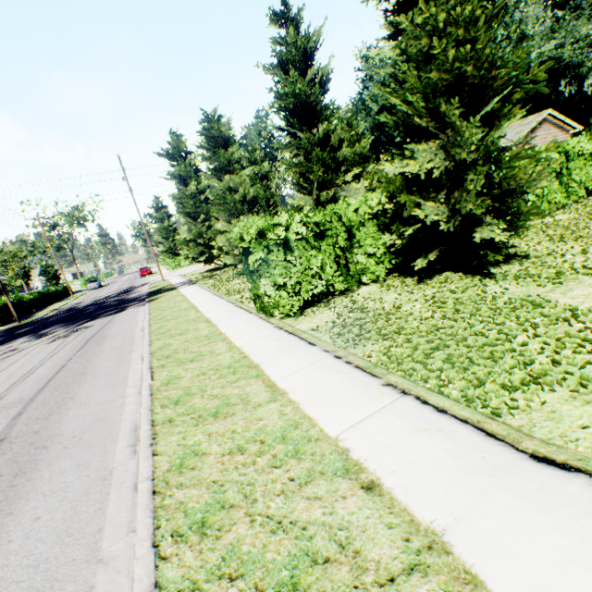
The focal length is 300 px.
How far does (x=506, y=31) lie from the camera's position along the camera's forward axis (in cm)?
4725

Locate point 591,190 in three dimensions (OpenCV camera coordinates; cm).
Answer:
(1547, -554, 1549)

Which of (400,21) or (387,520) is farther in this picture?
(400,21)

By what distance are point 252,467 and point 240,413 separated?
44.2 inches

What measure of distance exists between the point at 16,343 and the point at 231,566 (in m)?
19.8

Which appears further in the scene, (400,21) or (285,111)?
(285,111)

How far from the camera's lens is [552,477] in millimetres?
2361

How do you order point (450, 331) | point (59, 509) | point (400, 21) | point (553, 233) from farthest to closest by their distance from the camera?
point (553, 233)
point (400, 21)
point (450, 331)
point (59, 509)

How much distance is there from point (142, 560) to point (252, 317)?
21.8 ft

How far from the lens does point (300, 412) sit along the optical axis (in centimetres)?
397

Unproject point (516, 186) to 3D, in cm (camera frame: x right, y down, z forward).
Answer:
(565, -281, 759)

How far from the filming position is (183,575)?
234 centimetres

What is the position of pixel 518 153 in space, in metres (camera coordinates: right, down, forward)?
(4.86, -3.12, 6.46)

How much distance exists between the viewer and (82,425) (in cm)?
534

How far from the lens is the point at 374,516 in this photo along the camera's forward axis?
241 cm

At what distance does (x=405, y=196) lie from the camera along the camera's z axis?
746 centimetres

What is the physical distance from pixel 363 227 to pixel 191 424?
292 inches

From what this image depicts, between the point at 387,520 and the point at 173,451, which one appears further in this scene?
the point at 173,451

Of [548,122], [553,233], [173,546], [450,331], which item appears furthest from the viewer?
[548,122]

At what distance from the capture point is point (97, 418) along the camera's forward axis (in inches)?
215

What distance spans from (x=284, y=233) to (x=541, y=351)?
18.2ft

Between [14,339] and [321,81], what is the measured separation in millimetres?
22435

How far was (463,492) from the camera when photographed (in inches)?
95.5
